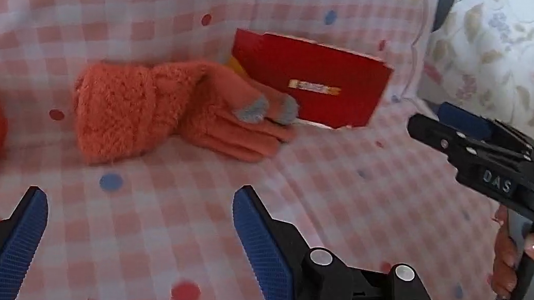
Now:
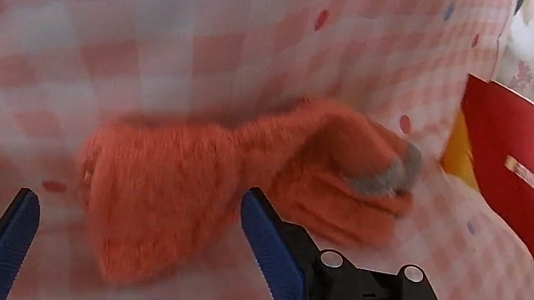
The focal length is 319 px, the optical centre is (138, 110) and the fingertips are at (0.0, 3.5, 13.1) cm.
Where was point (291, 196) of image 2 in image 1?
[203, 127]
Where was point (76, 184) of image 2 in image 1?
[69, 109]
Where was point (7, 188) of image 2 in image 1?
[27, 115]
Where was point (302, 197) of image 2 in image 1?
[209, 127]
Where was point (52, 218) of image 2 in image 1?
[53, 136]
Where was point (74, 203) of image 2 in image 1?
[67, 127]
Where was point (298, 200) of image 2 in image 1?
[208, 130]
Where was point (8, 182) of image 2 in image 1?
[29, 109]
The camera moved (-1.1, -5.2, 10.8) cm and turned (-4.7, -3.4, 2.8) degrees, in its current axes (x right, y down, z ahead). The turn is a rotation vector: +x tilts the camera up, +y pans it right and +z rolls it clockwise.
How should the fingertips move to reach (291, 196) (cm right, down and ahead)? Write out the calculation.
In image 1: (203, 127)
Lens distortion: too large to triangulate
Estimated depth: about 14.1 cm
Right of the camera: about 7.6 cm
Down from the camera: about 4.3 cm
From the fingertips = (right, down, depth) - fingertips = (7.6, 4.3, 14.1) - (0.0, 3.5, 13.1) = (7.6, 0.8, 1.0) cm
Is that point where the fingertips would close? no
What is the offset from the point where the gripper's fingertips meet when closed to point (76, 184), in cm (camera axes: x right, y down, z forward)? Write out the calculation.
In image 1: (69, 109)
Lens distortion: small
Without the rotation = (69, 109) rotated by (4.7, 3.4, -2.8) degrees = (88, 86)
Shift in y = 86 - 184 = -98 px
Pixels from centre = 86 - 110 = -24 px
Depth = (focal length * move down - pixels from centre * move ahead) / shift = (319 * (-5.2) - (-24) * 10.8) / (-98) = (-1658.8 - (-259.2)) / (-98) = -1399.6 / (-98) = 14.3 cm
Right of the camera = (x - centre x) * depth / focal length = (76 - 138) * 14.3 / 319 = -2.8 cm
Down from the camera = (y - centre y) * depth / focal length = (184 - 110) * 14.3 / 319 = 3.3 cm
From the fingertips = (right, down, depth) - fingertips = (-2.8, 3.3, 14.3) - (0.0, 3.5, 13.1) = (-2.8, -0.2, 1.2) cm
Is that point where the fingertips would close? maybe
